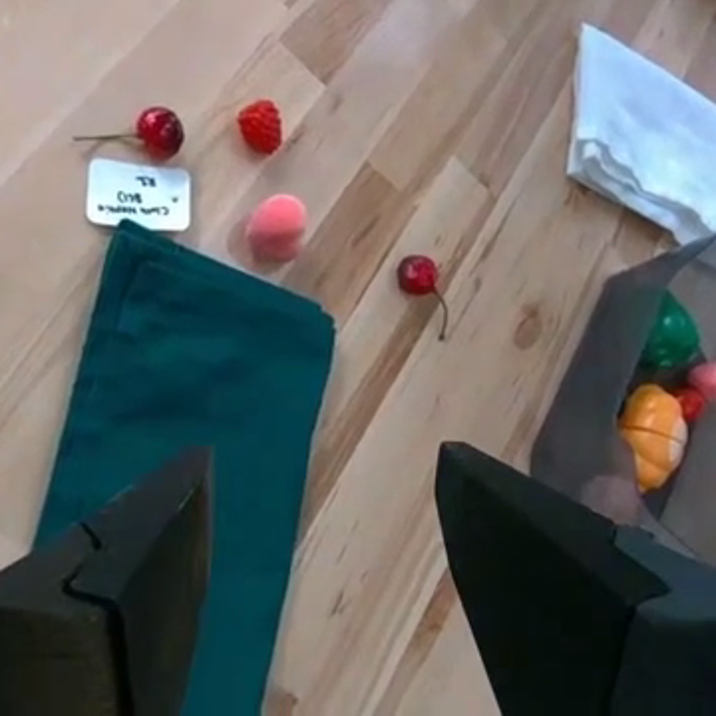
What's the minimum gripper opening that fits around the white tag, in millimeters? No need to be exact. Maybe 28 millimeters.
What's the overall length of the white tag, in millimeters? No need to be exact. About 50 millimeters.
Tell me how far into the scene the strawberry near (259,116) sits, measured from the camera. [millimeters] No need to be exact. Approximately 338 millimeters.
